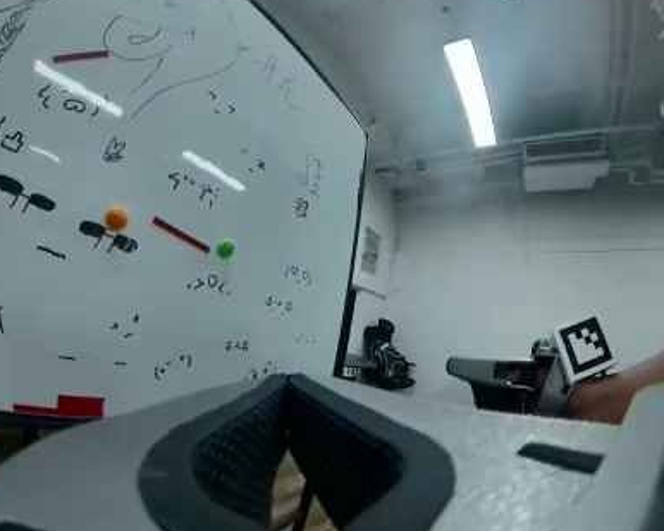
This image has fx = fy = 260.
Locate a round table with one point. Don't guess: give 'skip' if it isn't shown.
skip
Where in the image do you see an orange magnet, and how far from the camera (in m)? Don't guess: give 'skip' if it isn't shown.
[119, 219], 0.286m
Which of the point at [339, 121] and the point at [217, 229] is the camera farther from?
The point at [339, 121]
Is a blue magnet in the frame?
No
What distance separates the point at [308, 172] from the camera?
0.641m
